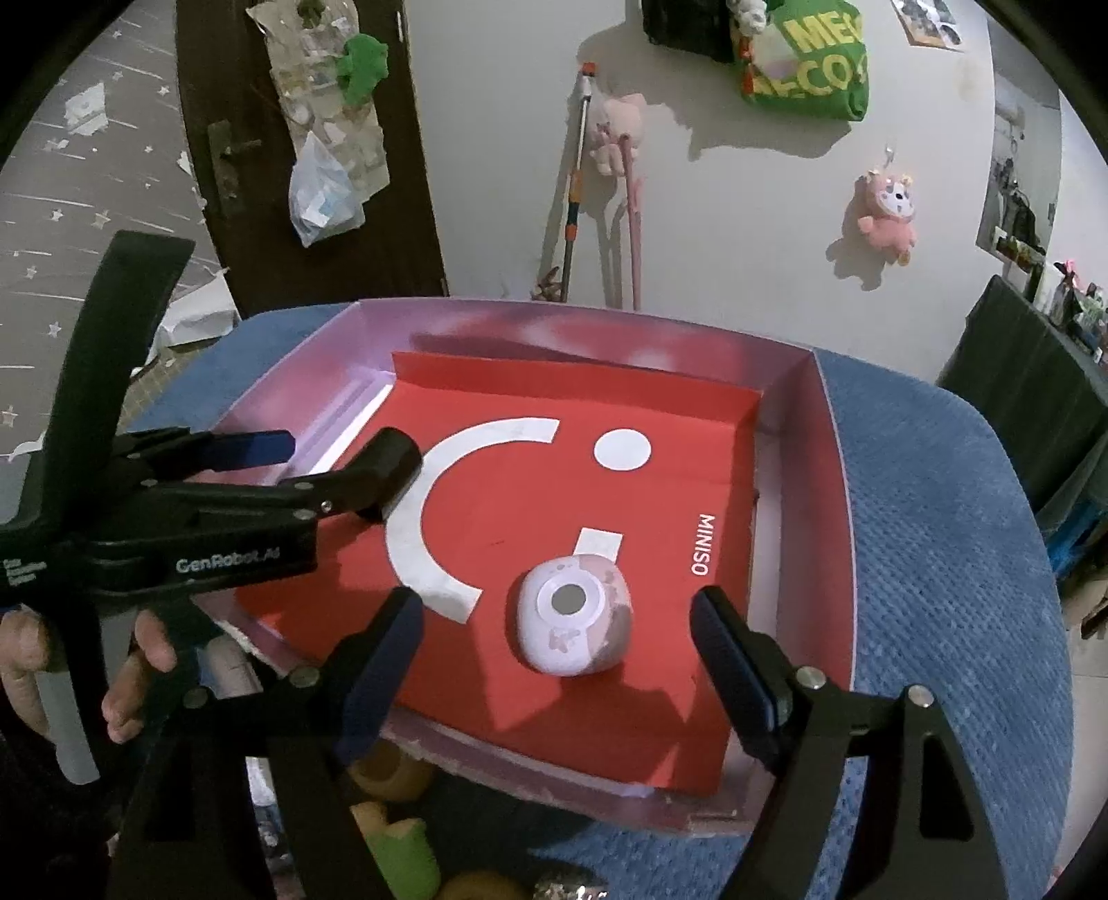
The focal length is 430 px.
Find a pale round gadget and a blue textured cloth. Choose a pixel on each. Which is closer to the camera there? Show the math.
Pale round gadget: pixel (575, 601), depth ≈ 15.8 cm
Blue textured cloth: pixel (913, 460), depth ≈ 22.6 cm
Depths: 15.8 < 22.6
Closer: pale round gadget
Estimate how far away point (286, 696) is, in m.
0.062
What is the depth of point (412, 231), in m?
1.201
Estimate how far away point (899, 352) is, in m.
0.966
